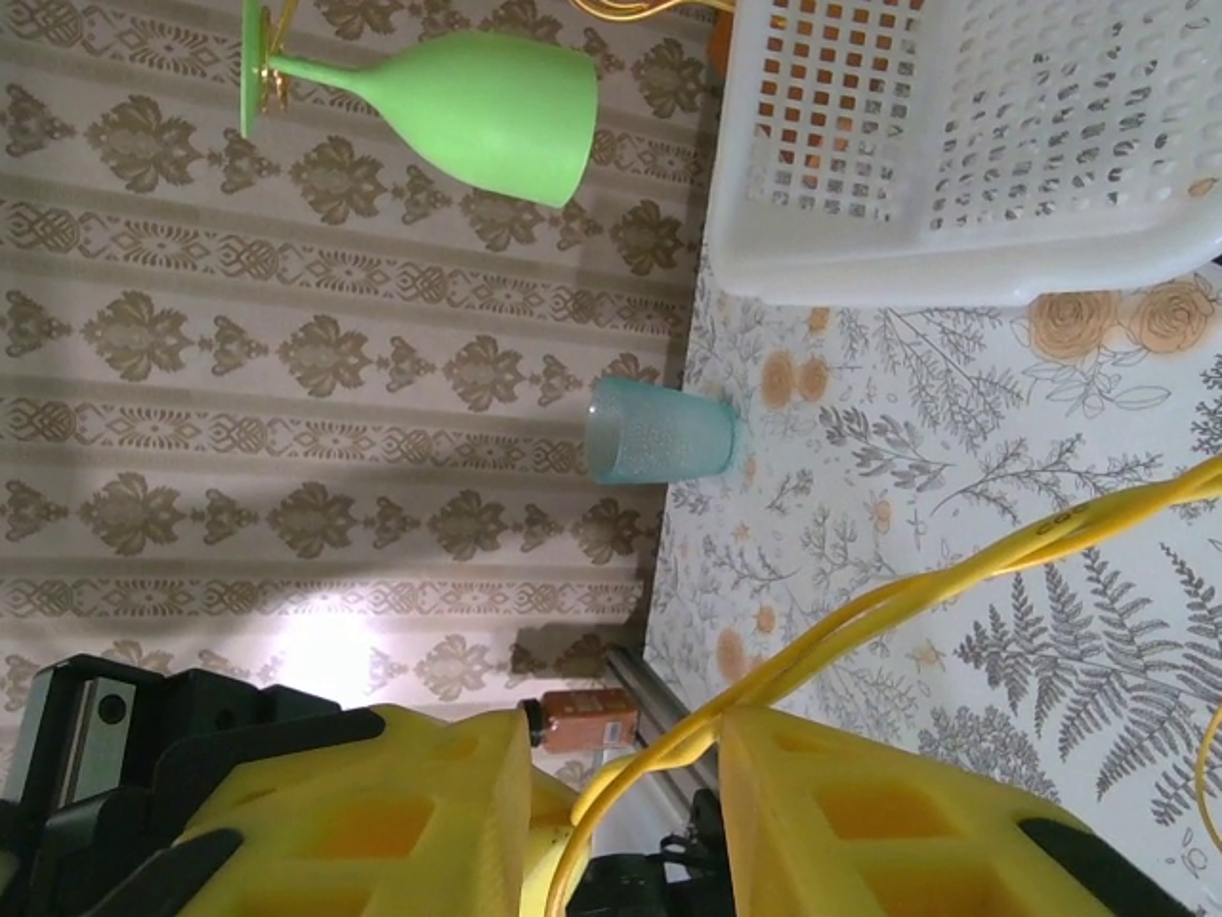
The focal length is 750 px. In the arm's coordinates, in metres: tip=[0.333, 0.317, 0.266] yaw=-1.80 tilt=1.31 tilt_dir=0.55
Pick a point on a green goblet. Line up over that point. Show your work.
Green goblet: pixel (459, 113)
Going straight down, the gripper lands: right of the picture
Gap right in the picture: about -0.211 m
Gap up in the picture: about 0.285 m
Picture right, in the arm's axes = (cos(yaw), sin(yaw)) = (cos(-1.80), sin(-1.80)) = (-0.227, -0.974)
Picture up, in the arm's axes = (-sin(yaw), cos(yaw)) = (0.974, -0.227)
Move = gap right * picture right + gap up * picture up = -0.211 * (-0.227, -0.974) + 0.285 * (0.974, -0.227) = (0.325, 0.141) m
New position = tip + move = (0.333, 0.317) + (0.325, 0.141) = (0.658, 0.458) m
Length of the move = sqrt(0.325^2 + 0.141^2) = 0.354 m
Already lined up (within 0.02 m)? 0.354 >= 0.02, so no
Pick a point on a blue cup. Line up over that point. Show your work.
Blue cup: pixel (657, 430)
Going straight down, the gripper lands: right of the picture
Gap right in the picture: about -0.351 m
Gap up in the picture: about 0.185 m
Picture right, in the arm's axes = (cos(yaw), sin(yaw)) = (cos(-1.80), sin(-1.80)) = (-0.227, -0.974)
Picture up, in the arm's axes = (-sin(yaw), cos(yaw)) = (0.974, -0.227)
Move = gap right * picture right + gap up * picture up = -0.351 * (-0.227, -0.974) + 0.185 * (0.974, -0.227) = (0.260, 0.300) m
New position = tip + move = (0.333, 0.317) + (0.260, 0.300) = (0.593, 0.617) m
Length of the move = sqrt(0.260^2 + 0.300^2) = 0.397 m
Already lined up (within 0.02 m)? 0.397 >= 0.02, so no
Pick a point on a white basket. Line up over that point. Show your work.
White basket: pixel (955, 144)
Going straight down, the gripper lands: right of the picture
Gap right in the picture: about -0.128 m
Gap up in the picture: about 0.268 m
Picture right, in the arm's axes = (cos(yaw), sin(yaw)) = (cos(-1.80), sin(-1.80)) = (-0.227, -0.974)
Picture up, in the arm's axes = (-sin(yaw), cos(yaw)) = (0.974, -0.227)
Move = gap right * picture right + gap up * picture up = -0.128 * (-0.227, -0.974) + 0.268 * (0.974, -0.227) = (0.290, 0.064) m
New position = tip + move = (0.333, 0.317) + (0.290, 0.064) = (0.623, 0.381) m
Length of the move = sqrt(0.290^2 + 0.064^2) = 0.297 m
Already lined up (within 0.02 m)? 0.297 >= 0.02, so no
